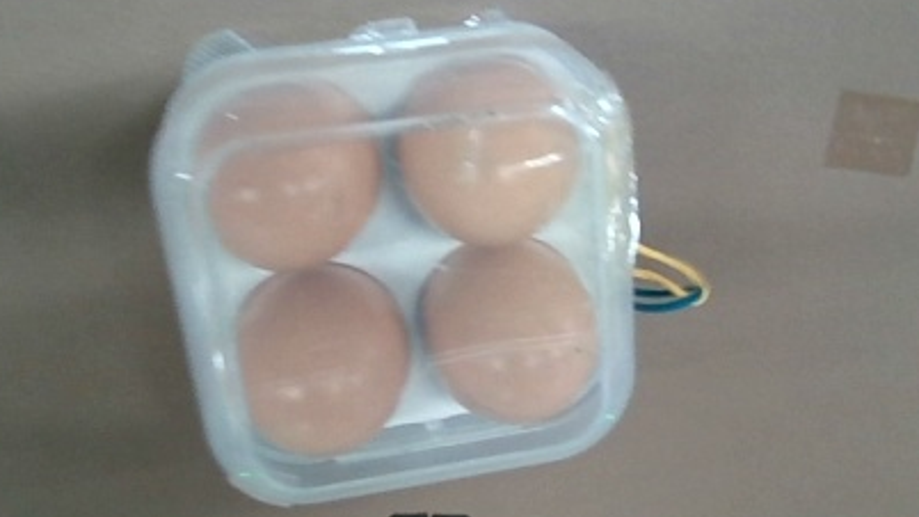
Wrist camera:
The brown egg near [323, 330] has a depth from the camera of 0.200 m.
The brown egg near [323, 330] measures 0.038 m across.
